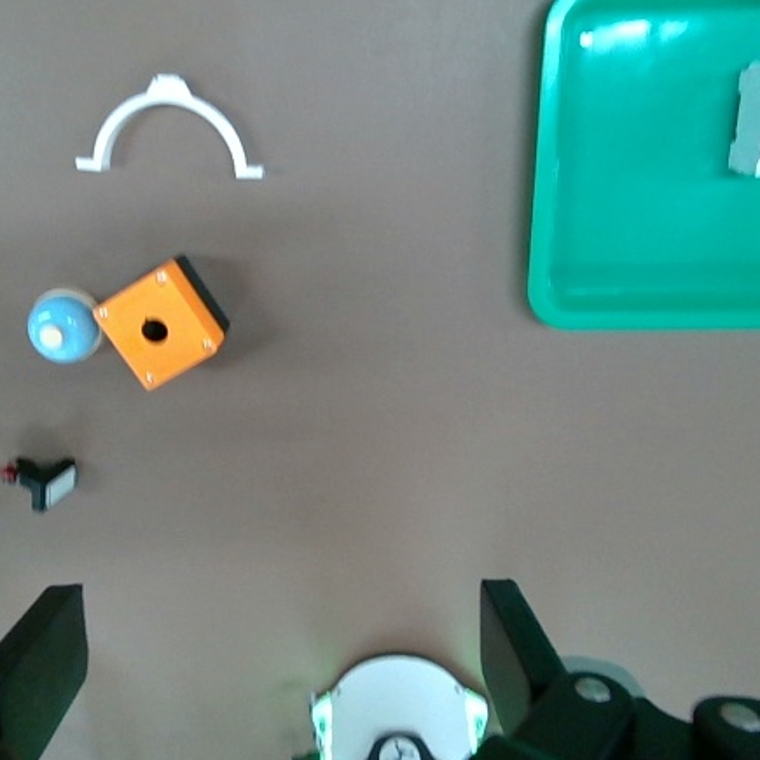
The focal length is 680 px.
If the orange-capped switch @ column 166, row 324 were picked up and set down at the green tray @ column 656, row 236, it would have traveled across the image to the right.
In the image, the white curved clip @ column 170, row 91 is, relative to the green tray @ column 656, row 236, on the left.
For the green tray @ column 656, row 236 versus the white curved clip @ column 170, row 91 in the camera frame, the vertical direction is down.
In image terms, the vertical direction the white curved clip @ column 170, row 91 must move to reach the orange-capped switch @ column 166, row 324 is down.
